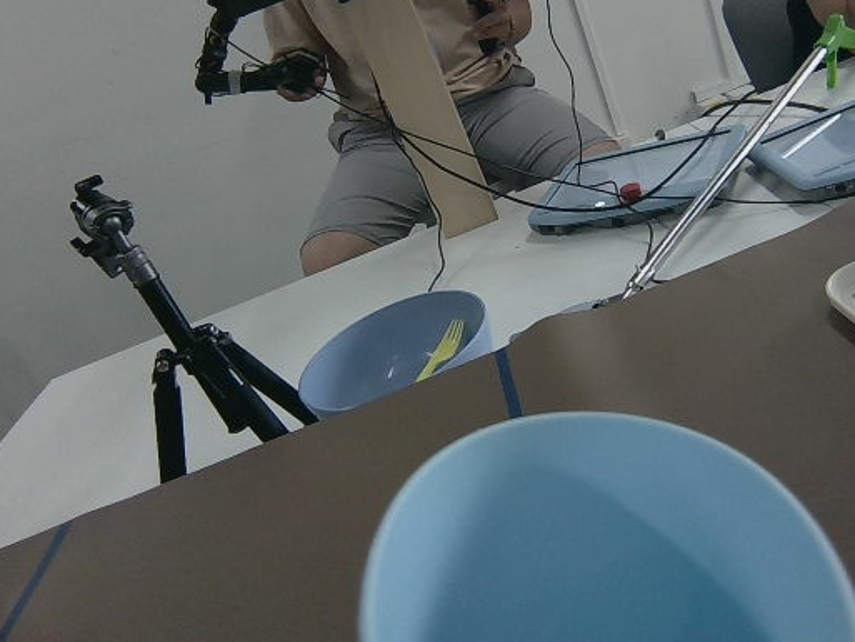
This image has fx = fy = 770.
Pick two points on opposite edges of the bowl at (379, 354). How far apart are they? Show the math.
Physical span ≈ 19.5 cm
Opposite edges: (299, 386), (486, 310)
Span in the image = √((486 − 299)² + (386 − 310)²) = 202 px
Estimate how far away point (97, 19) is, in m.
2.205
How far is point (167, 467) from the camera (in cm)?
71.0
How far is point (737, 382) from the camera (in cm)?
51.7
